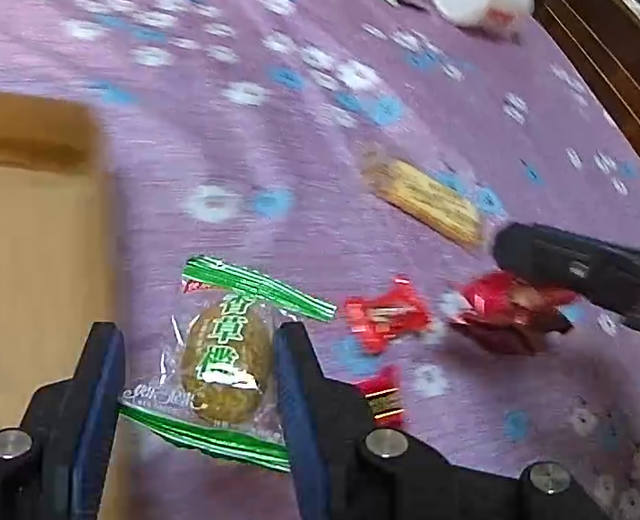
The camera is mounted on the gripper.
Question: Locate the green-wrapped snack and estimate the distance from the camera (m).
Answer: (226, 366), 0.110 m

Question: How far back from the lens is the spot at (345, 106)?
Answer: 0.368 m

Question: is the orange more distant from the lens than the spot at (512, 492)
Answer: Orange not found

